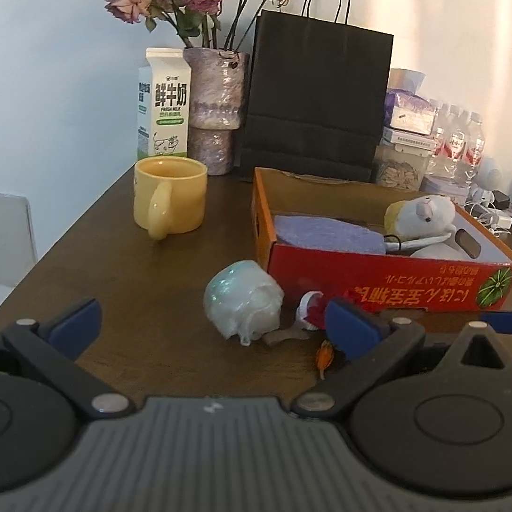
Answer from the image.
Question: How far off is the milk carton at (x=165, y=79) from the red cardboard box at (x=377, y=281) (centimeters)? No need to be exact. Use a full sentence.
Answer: As the crow flies, the red cardboard box at (x=377, y=281) to the milk carton at (x=165, y=79) is 45 centimetres.

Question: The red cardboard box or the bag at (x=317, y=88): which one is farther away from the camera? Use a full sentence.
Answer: Checking the red cardboard box against the bag at (x=317, y=88), the farther from the camera turns out to be the bag.

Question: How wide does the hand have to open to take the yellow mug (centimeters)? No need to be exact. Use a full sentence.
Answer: The real-world width of the yellow mug is close to 9 centimetres.

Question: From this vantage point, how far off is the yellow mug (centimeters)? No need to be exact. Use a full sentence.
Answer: The yellow mug has a depth from the camera of 41 centimetres.

